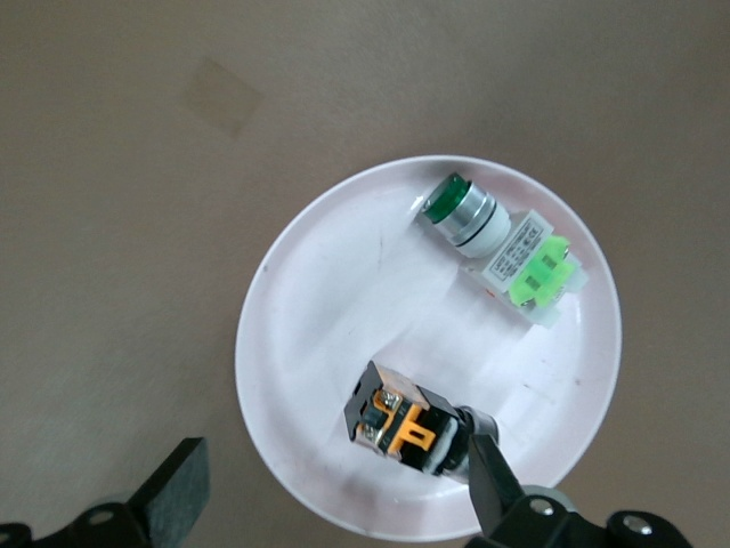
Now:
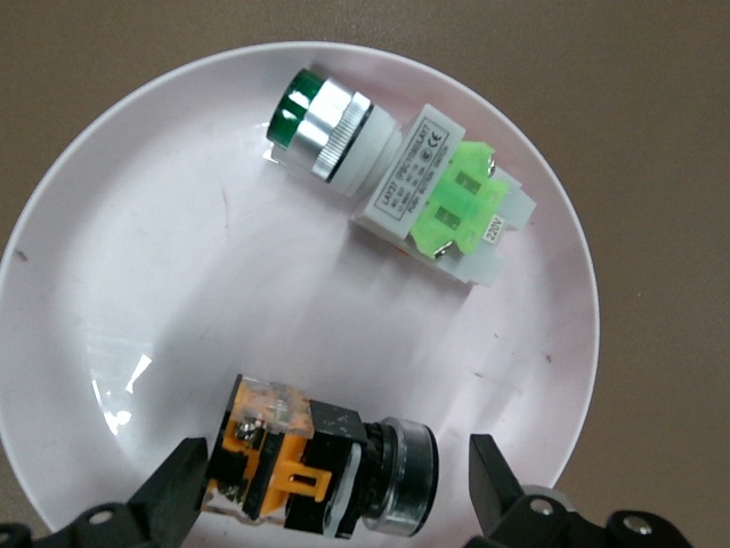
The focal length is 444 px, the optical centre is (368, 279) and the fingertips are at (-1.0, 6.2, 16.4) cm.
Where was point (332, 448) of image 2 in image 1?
[438, 418]
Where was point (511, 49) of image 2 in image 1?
[587, 166]
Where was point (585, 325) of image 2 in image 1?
[608, 364]
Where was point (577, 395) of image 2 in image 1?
[594, 411]
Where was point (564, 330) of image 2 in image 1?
[591, 364]
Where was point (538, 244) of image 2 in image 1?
[585, 303]
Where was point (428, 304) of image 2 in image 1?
[501, 332]
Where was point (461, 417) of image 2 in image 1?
[509, 413]
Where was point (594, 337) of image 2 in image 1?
[613, 373]
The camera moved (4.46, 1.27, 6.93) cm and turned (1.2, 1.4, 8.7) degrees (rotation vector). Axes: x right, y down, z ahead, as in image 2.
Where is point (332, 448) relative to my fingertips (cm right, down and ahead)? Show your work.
Same point in image 1: (438, 418)
Lens distortion: small
Corrected for the turn = (438, 418) rotated by (-1.2, -1.4, -8.7) degrees = (448, 416)
Disparity in x = 448 - 332 = 116 px
Pixels from centre = 448 - 368 = 80 px
Depth = (focal length * move right - pixels from centre * move ahead) / disparity = (444 * 4.46 - 80 * 6.93) / 116 = (1980.24 - 554.4) / 116 = 1425.84 / 116 = 12.3 cm
Right of the camera = (x - centre x) * depth / focal length = (332 - 368) * 12.3 / 444 = -1.0 cm
Down from the camera = (y - centre y) * depth / focal length = (448 - 279) * 12.3 / 444 = 4.7 cm
Offset = (right, down, depth) - fingertips = (-1.0, 4.7, 12.3) - (-1.0, 6.2, 16.4) = (0.0, -1.5, -4.1) cm
Between the fingers? no
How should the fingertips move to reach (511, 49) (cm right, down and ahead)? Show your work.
Same point in image 1: (587, 166)
Lens distortion: small
Corrected for the turn = (587, 166) rotated by (-1.2, -1.4, -8.7) degrees = (554, 147)
Disparity in y = 147 - 49 = 98 px
Pixels from centre = 147 - 279 = -132 px
Depth = (focal length * move down - pixels from centre * move ahead) / disparity = (444 * 1.27 - (-132) * 6.93) / 98 = (563.88 - (-914.76)) / 98 = 1478.64 / 98 = 15.1 cm
Right of the camera = (x - centre x) * depth / focal length = (511 - 368) * 15.1 / 444 = 4.9 cm
Down from the camera = (y - centre y) * depth / focal length = (49 - 279) * 15.1 / 444 = -7.8 cm
Offset = (right, down, depth) - fingertips = (4.9, -7.8, 15.1) - (-1.0, 6.2, 16.4) = (5.9, -14.0, -1.3) cm
Between the fingers? no
